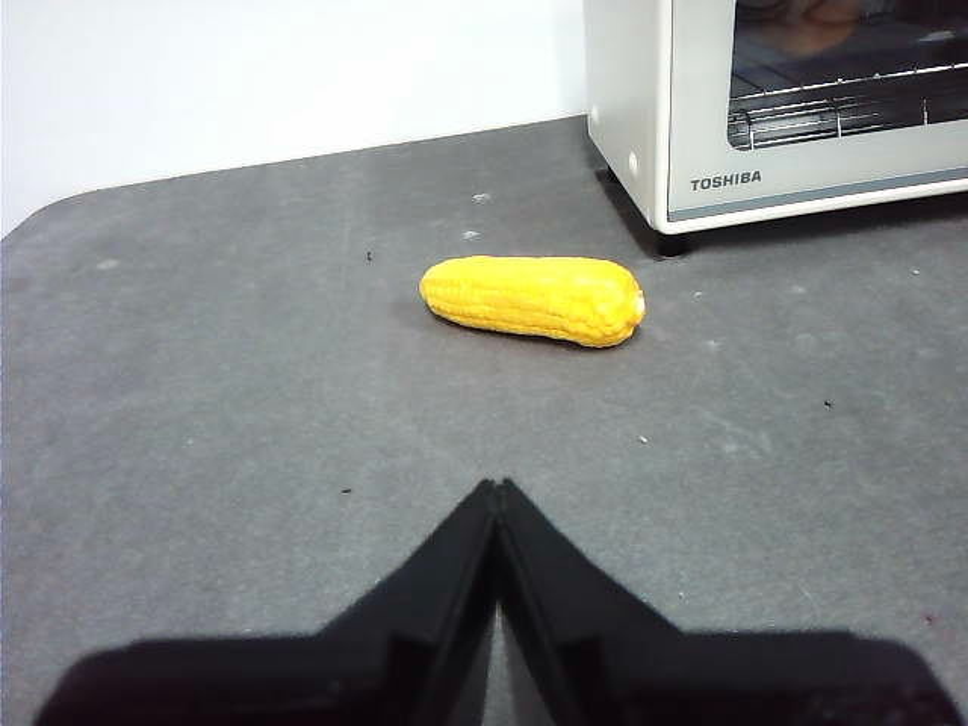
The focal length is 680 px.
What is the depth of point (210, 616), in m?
0.25
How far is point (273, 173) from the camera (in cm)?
69.3
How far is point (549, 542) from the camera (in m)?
0.10
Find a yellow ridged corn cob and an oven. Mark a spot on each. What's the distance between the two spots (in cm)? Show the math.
Yellow ridged corn cob: pixel (533, 297), depth ≈ 35.6 cm
Oven: pixel (787, 106), depth ≈ 37.4 cm
Difference in the image plane ≈ 17.4 cm
Depth difference = 37.4 − 35.6 = 1.8 cm
Straight-line distance = √(difference in the image plane² + depth difference²) = √(17.4² + 1.8²) = 17.5 cm
